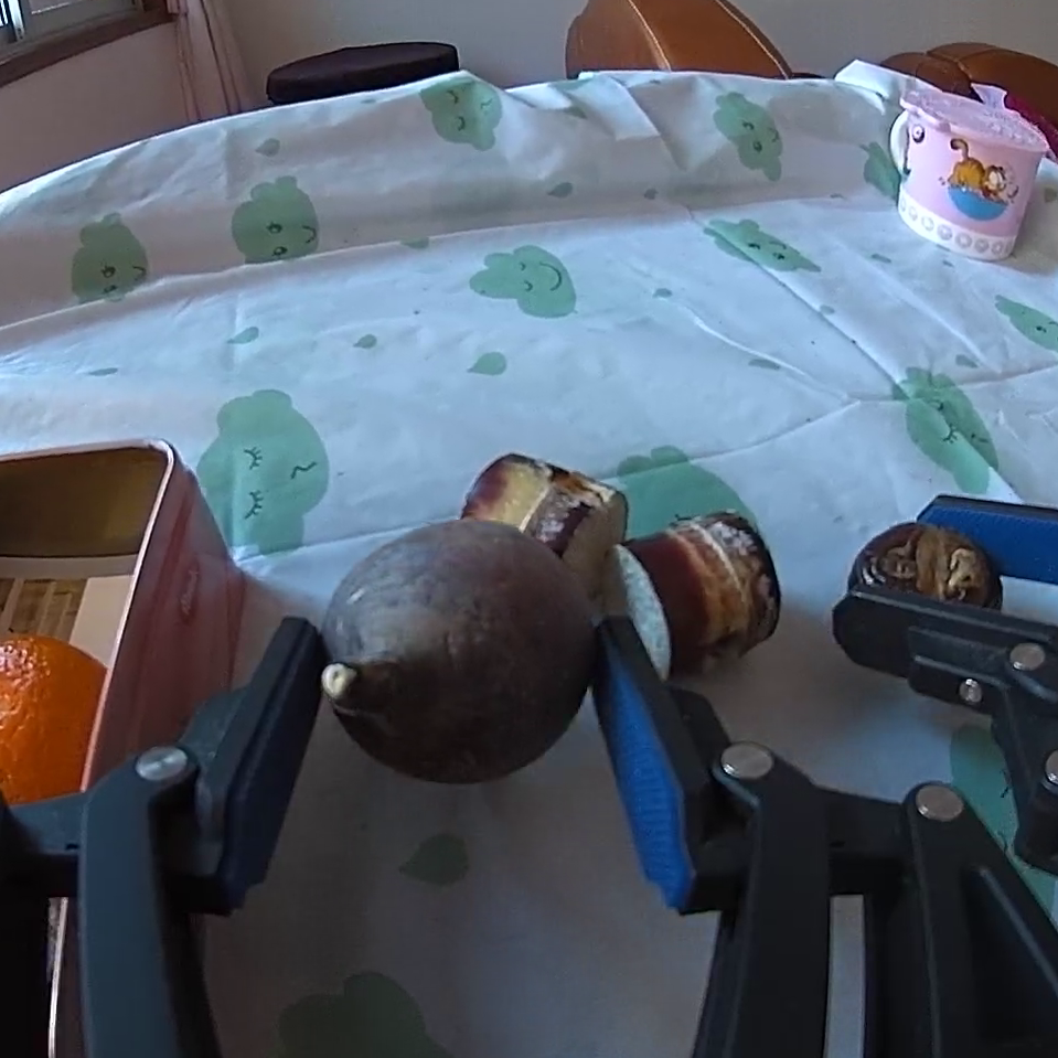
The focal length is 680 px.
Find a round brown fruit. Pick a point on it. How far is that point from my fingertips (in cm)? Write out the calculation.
Where the fingertips would meet: pixel (454, 638), depth ≈ 13.1 cm
Round brown fruit: pixel (459, 636), depth ≈ 10.0 cm
Ahead = object depth - fingertip depth = 10.0 - 13.1 = -3.1 cm
Right of the fingertips ≈ 0.1 cm
Down from the fingertips ≈ -0.8 cm
Total distance = √(ahead² + right² + down²) = √((-3.1)² + 0.1² + (-0.8)²) = 3.2 cm
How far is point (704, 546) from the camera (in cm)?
13.5
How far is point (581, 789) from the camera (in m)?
0.13
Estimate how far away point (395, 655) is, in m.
0.10
